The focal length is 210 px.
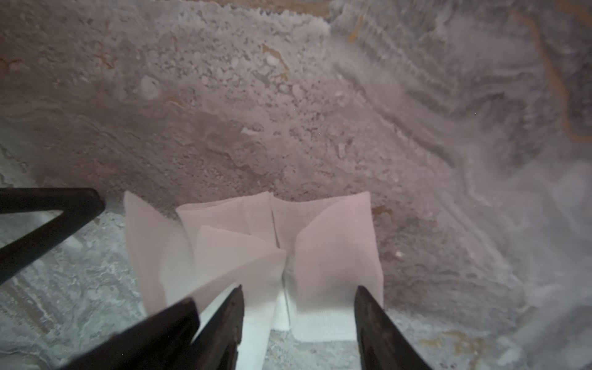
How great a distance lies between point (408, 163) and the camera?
0.09 m

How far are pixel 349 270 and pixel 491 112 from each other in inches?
3.14

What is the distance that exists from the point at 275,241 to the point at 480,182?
0.09 metres

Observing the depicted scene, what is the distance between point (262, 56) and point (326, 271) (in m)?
0.09

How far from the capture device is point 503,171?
0.258ft

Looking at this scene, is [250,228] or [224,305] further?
[250,228]

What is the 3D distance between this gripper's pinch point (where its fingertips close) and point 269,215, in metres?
0.04

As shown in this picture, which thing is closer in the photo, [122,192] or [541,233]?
[541,233]

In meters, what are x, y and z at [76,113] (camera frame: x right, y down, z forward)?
(-0.117, -0.034, 0.111)

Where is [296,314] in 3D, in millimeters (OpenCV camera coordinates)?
(0, 65, 108)

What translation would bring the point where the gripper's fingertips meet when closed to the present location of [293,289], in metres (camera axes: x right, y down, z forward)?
(-0.002, 0.000, 0.009)

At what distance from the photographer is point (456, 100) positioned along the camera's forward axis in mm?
77

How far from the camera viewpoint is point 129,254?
12.6 centimetres

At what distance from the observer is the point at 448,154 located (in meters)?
0.08

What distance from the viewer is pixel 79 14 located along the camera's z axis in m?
0.10

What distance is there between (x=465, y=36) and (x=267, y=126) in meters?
0.08

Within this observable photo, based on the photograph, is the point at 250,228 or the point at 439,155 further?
the point at 250,228

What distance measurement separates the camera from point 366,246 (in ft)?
0.31

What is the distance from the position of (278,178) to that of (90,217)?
0.11 meters

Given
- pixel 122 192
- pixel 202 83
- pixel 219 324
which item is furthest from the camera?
pixel 122 192

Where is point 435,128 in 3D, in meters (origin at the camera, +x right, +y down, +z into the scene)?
(0.054, -0.019, 0.080)

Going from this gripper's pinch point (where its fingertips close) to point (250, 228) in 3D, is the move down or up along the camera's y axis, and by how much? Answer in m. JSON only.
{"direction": "up", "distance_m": 0.029}

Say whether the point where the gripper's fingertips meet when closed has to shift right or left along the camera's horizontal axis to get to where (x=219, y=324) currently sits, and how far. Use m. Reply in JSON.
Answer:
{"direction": "left", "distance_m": 0.027}

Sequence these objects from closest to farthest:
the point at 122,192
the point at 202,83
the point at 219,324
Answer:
the point at 219,324 < the point at 202,83 < the point at 122,192

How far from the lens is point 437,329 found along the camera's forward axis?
98mm

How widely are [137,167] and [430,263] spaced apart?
0.15m

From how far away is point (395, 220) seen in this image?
0.298ft
